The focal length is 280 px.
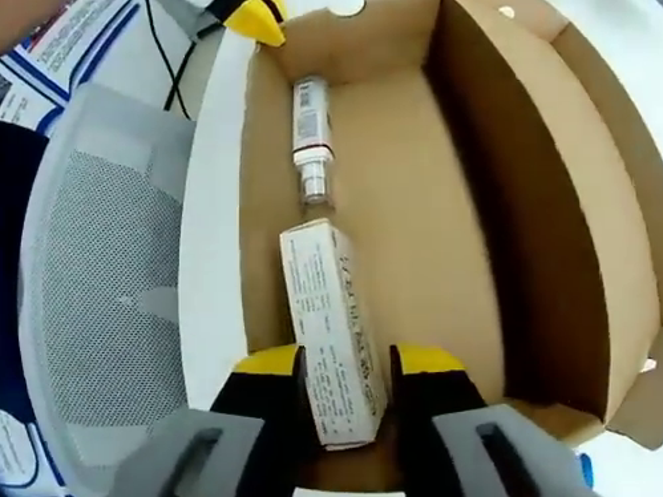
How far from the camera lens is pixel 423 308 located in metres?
0.174

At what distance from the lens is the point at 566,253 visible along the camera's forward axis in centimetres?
9.4

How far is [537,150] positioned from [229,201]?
9.46 inches

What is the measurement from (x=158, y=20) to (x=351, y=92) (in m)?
2.221

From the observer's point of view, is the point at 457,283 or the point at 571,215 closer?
the point at 571,215

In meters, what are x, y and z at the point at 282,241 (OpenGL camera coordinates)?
(-0.026, 0.004, -0.145)

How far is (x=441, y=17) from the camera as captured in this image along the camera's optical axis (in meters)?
0.150

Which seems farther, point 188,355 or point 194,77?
point 194,77

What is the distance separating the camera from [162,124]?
0.269 m

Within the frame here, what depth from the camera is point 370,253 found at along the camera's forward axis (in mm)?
192

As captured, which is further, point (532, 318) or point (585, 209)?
point (532, 318)

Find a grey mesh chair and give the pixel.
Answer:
(106,295)

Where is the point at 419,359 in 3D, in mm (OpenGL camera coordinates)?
(32, -41, -94)

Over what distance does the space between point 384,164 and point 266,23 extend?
140 mm

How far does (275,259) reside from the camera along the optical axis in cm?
15.7

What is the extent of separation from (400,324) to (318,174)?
0.386 feet

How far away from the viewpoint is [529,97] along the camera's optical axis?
0.097 meters

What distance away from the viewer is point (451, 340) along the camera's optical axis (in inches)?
6.46
